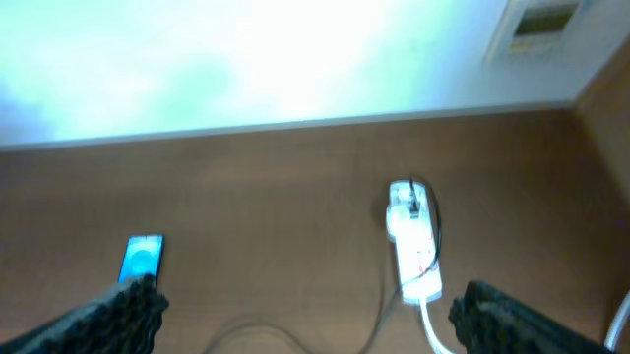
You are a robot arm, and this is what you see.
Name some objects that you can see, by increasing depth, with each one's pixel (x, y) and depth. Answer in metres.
1. white cable: [431, 335]; 0.503 m
2. white power strip: [412, 236]; 0.562 m
3. smartphone: [143, 255]; 0.618 m

